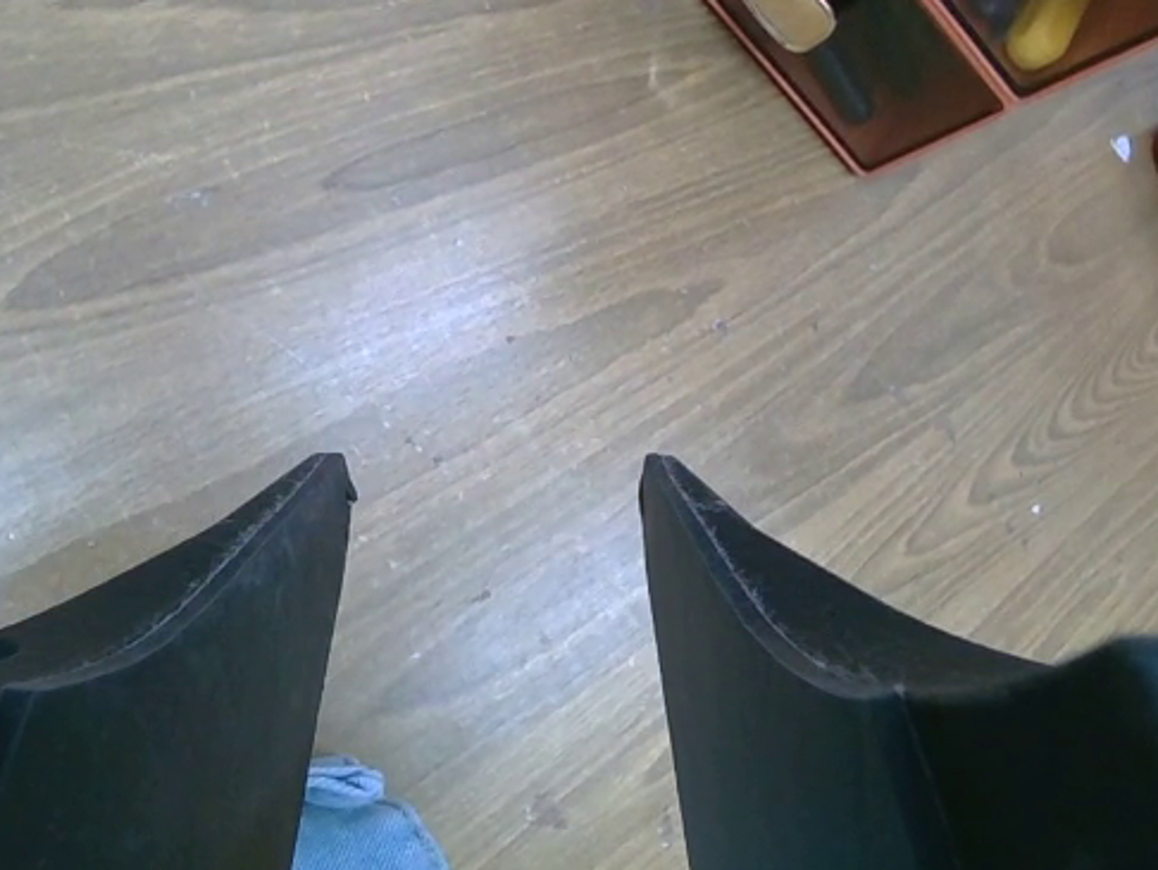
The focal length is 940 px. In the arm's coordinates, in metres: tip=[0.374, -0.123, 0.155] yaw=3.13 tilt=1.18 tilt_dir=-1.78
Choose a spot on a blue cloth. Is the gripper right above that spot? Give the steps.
Blue cloth: pixel (368, 861)
Going straight down, the gripper lands at: (305, 537)
Error right in the image: about 0.010 m
Error up in the image: about -0.077 m
Image right, in the arm's axes = (cos(yaw), sin(yaw)) = (cos(3.13), sin(3.13)) = (-1.000, 0.012)
Image up, in the arm's axes = (-sin(yaw), cos(yaw)) = (-0.012, -1.000)
Move = error right * image right + error up * image up = 0.010 * (-1.000, 0.012) + (-0.077) * (-0.012, -1.000) = (-0.009, 0.077) m
New position = tip + move = (0.374, -0.123) + (-0.009, 0.077) = (0.365, -0.046) m
Length of the move = sqrt((-0.009)^2 + 0.077^2) = 0.078 m
Lined up (within 0.02 m)? 0.078 >= 0.02, so no
